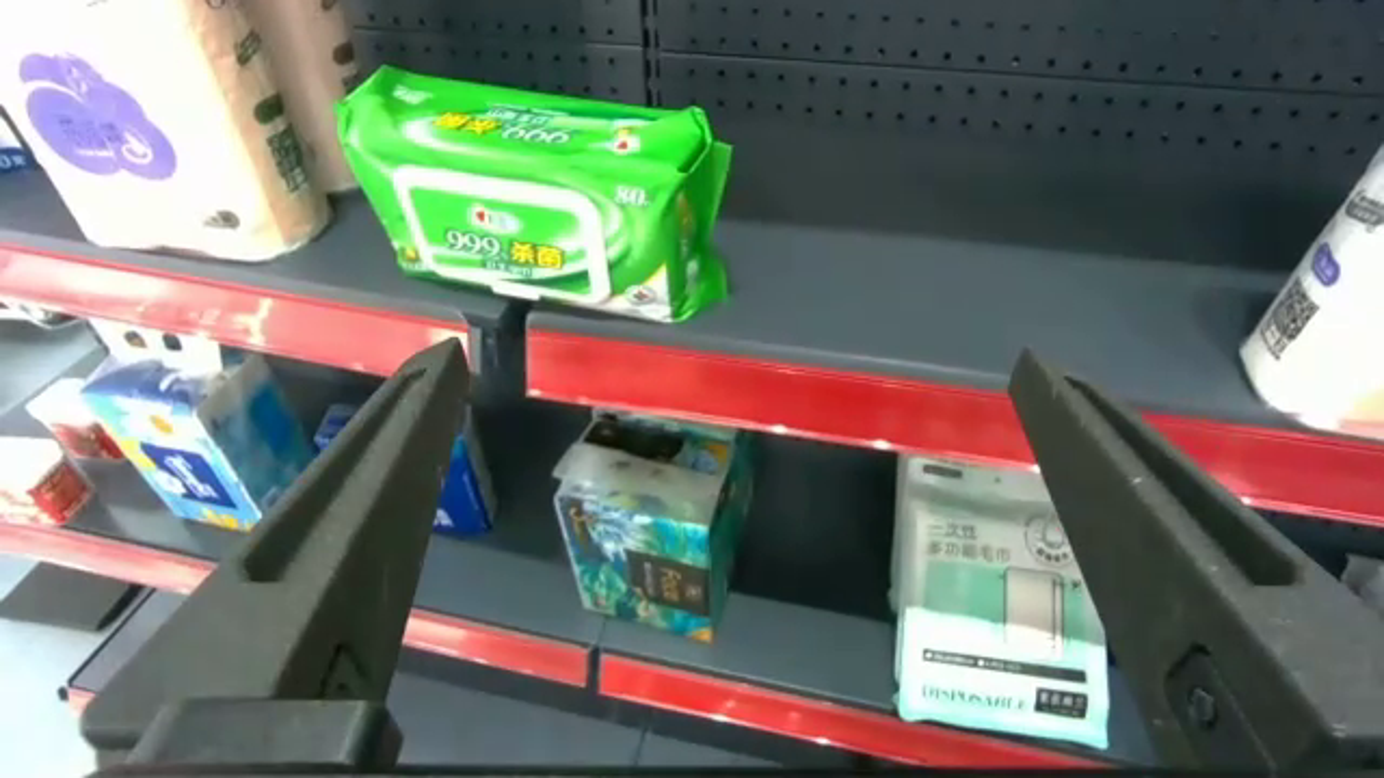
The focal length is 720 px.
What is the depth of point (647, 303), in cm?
38.9
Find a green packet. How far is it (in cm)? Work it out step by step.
Position in the image: (546, 193)
Edge pixels: (355, 171), (715, 219)
Size in the image = √((715 - 355)² + (219 - 171)²) = 363 px
True size ≈ 19.0 cm
Depth = focal length × true size / size in the image = 720 × 19.0 / 363 = 37.7 cm
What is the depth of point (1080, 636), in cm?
62.1
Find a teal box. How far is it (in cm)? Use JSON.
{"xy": [208, 433], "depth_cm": 70.6}
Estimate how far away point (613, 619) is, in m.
0.699
